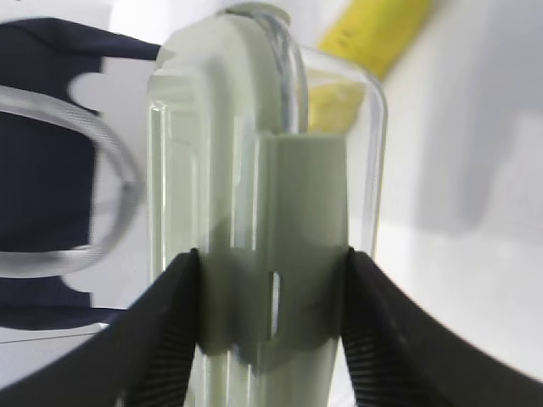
I'd like the distance from the camera to the lunch box at (271, 220). Answer in cm.
9.4
Which of the surface at (219, 291) and the surface at (477, 157) is at the greater distance from the camera?
surface at (477, 157)
Quick one: how much further out is the surface at (499, 344) than the surface at (285, 158) in cm?
8.7
20cm — is the surface at (288, 12) closer than that to the camera?
No
